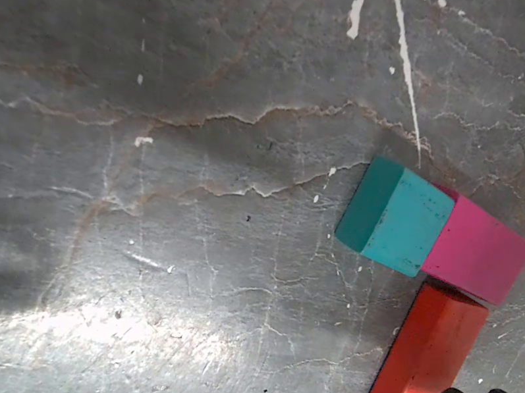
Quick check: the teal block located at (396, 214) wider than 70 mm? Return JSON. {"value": false}
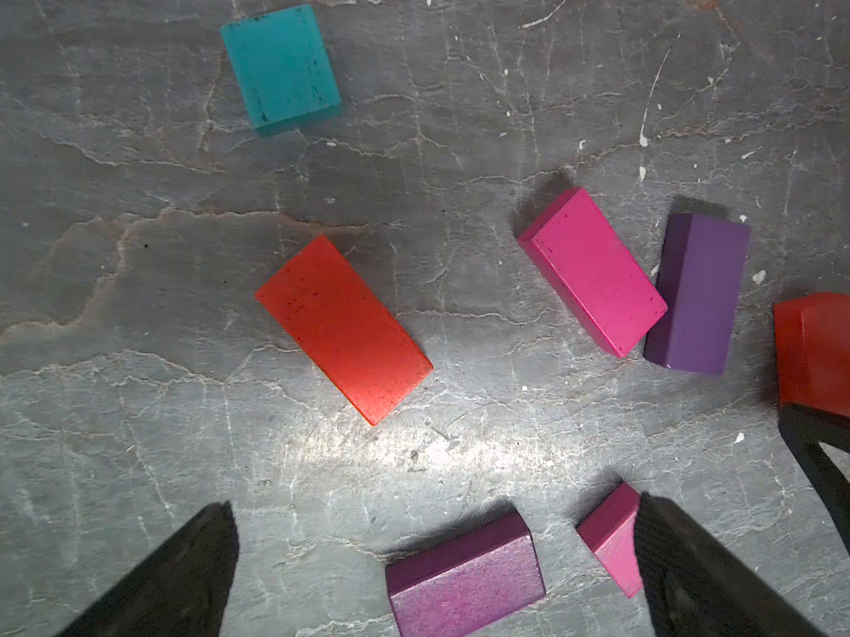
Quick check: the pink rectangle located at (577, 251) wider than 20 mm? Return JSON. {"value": true}
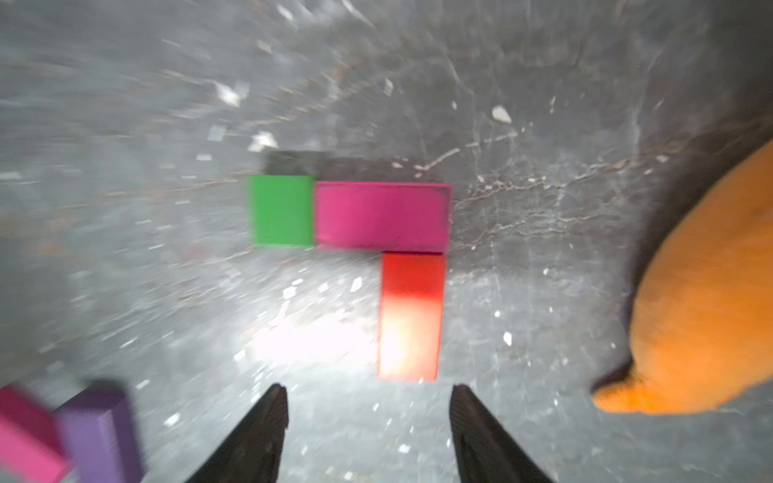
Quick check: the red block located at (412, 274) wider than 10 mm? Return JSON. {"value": true}
